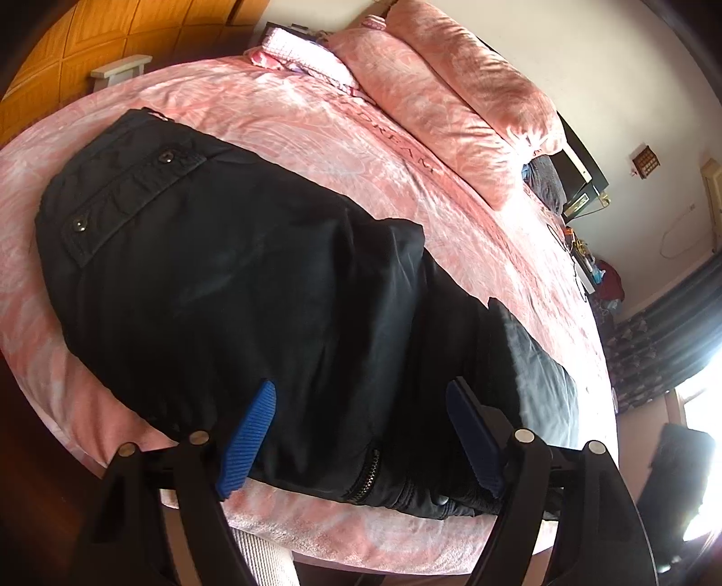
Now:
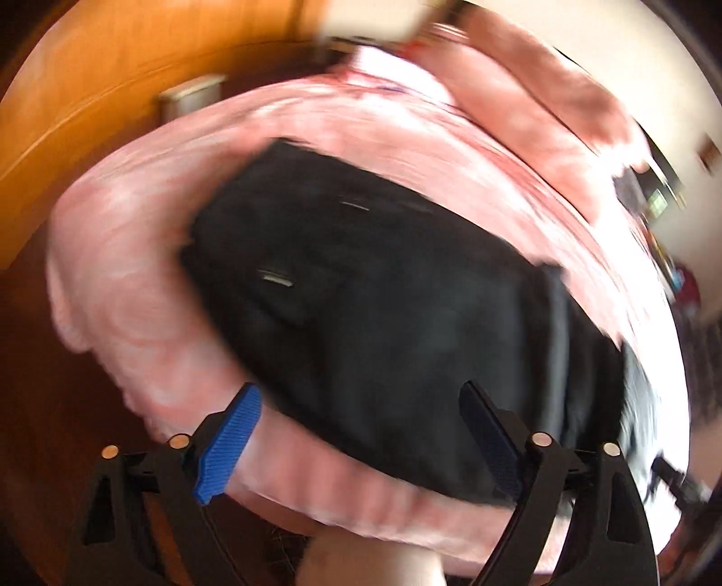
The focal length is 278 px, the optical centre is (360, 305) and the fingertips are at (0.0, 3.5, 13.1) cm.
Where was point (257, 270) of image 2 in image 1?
[72, 222]
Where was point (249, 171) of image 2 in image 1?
[98, 138]
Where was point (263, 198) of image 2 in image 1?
[98, 160]
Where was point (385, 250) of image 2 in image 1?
[178, 193]
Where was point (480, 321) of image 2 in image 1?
[276, 268]
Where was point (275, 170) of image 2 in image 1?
[119, 136]
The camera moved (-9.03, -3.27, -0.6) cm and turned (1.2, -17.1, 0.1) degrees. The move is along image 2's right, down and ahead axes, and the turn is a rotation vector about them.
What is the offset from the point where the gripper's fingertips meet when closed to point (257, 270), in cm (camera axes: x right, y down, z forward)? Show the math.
Match in image 1: (72, 222)
Lens distortion: too large to triangulate
Estimated depth ≈ 15.9 cm
Right of the camera ≈ -6.2 cm
Down from the camera ≈ -2.1 cm
Offset = (right, down, depth) - fingertips = (-6.2, -2.1, 15.9) - (0.0, 3.5, 13.1) = (-6.2, -5.6, 2.8) cm
Would closing now pinch that exact spot? no
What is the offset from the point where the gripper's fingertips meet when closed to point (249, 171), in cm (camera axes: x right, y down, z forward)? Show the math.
Match in image 1: (98, 138)
Lens distortion: too large to triangulate
Estimated depth ≈ 19.2 cm
Right of the camera ≈ -9.0 cm
Down from the camera ≈ -10.9 cm
Offset = (right, down, depth) - fingertips = (-9.0, -10.9, 19.2) - (0.0, 3.5, 13.1) = (-9.0, -14.4, 6.1) cm
Would closing now pinch that exact spot? no
